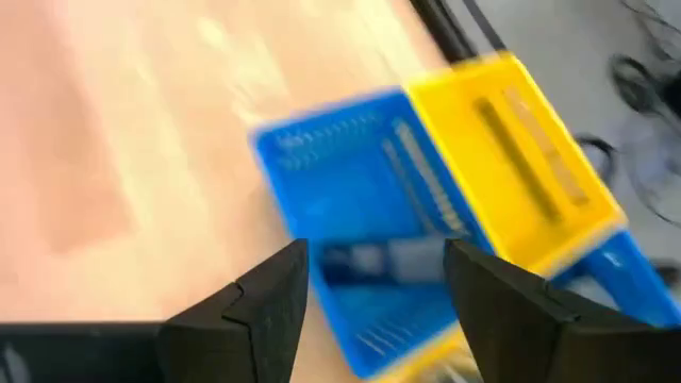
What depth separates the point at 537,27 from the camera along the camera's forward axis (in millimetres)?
1662

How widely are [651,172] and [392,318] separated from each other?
1.85m

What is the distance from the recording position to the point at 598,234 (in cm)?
23.5

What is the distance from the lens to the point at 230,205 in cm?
24.3

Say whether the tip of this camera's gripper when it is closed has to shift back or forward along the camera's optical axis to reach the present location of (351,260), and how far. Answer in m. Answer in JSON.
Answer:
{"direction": "forward", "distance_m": 0.108}

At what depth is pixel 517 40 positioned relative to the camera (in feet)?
5.24

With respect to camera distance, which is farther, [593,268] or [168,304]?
[593,268]

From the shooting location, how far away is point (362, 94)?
298 millimetres

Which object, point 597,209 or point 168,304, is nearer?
point 168,304

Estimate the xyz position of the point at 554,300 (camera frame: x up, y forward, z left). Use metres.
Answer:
(-0.020, 0.065, -0.040)

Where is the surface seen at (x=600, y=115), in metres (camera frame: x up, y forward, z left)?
(0.357, 1.556, -1.181)

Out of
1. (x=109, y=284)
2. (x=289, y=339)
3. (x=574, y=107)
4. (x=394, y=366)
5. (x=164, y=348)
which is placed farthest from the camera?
(x=574, y=107)

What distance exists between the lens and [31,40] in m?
0.25

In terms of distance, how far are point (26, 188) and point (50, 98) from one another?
6.7 cm

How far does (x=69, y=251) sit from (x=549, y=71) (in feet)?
6.14

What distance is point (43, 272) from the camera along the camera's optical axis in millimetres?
205

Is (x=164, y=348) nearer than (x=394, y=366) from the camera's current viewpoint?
Yes

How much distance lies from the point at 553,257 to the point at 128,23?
356 millimetres

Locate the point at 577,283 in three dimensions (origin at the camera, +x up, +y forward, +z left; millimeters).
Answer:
(-65, 244, -168)

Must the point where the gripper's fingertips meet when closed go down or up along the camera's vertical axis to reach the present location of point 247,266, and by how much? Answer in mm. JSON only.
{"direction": "down", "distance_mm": 31}

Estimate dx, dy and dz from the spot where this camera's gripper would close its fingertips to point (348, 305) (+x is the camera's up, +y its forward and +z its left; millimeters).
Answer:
(-59, 129, 7)

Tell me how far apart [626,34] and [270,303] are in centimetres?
245.3

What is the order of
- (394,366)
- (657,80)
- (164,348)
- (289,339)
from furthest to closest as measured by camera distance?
(657,80)
(394,366)
(289,339)
(164,348)

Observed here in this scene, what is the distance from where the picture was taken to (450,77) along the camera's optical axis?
252 mm

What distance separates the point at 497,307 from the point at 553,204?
0.819ft

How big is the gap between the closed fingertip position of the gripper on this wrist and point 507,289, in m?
0.04

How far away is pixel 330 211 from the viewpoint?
0.841 ft
